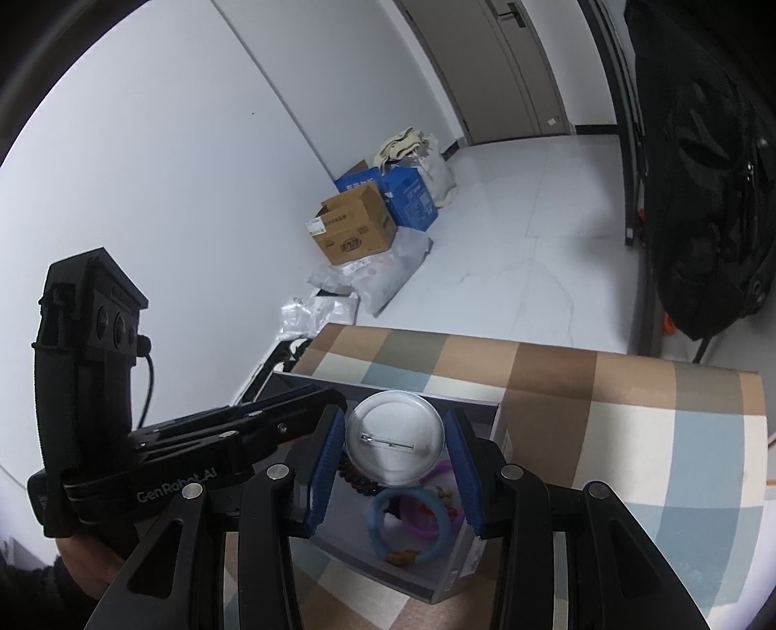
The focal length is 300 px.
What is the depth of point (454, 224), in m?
1.228
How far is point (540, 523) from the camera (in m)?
0.055
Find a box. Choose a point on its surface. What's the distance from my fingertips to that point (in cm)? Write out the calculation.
Where the fingertips would meet: at (398, 419), depth: about 12.9 cm
Box: at (354, 226), depth: about 99.0 cm
Forward = object depth - fingertip depth = 99.0 - 12.9 = 86.1 cm
Right of the fingertips: about -14.7 cm
Down from the fingertips: about -42.2 cm
Distance = sqrt(forward^2 + right^2 + down^2) = sqrt(86.1^2 + (-14.7)^2 + (-42.2)^2) = 97.0 cm
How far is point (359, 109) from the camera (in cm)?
120.3
